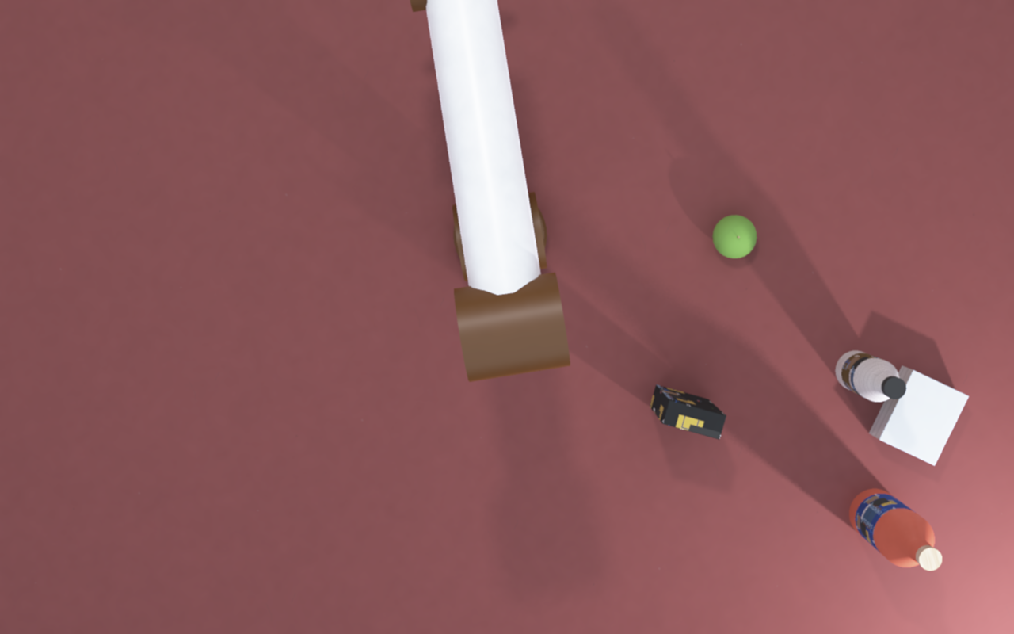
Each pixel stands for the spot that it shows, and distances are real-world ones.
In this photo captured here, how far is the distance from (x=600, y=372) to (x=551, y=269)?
171 millimetres

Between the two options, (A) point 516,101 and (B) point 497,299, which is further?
(A) point 516,101

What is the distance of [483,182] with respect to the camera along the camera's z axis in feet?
5.376

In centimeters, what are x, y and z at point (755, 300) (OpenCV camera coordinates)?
(37.2, -2.4, 223.9)

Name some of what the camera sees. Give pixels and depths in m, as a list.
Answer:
- box (920, 416): 2.187 m

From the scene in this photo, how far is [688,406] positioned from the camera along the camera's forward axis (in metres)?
2.062

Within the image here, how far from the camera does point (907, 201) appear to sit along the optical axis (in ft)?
7.312

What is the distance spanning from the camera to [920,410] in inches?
86.07

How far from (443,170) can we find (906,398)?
2.489 feet

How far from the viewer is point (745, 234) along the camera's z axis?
7.134 feet

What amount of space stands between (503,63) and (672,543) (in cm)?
89.6

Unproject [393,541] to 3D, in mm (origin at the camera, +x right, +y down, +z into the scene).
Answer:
(-172, 340, 2263)

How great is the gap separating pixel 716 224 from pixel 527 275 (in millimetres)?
644

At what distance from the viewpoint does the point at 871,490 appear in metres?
2.245

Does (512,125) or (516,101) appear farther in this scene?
(516,101)

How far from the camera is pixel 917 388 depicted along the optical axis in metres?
2.184

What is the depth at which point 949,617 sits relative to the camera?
2.272m
